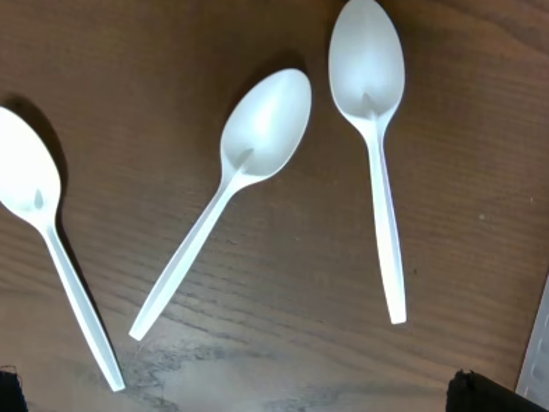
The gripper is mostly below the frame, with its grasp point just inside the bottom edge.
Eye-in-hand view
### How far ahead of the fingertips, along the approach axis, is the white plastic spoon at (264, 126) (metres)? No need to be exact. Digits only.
0.16

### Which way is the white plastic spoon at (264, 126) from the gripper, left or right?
right

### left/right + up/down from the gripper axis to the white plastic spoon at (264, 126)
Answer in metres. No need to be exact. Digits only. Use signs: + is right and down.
(0.02, -0.02)

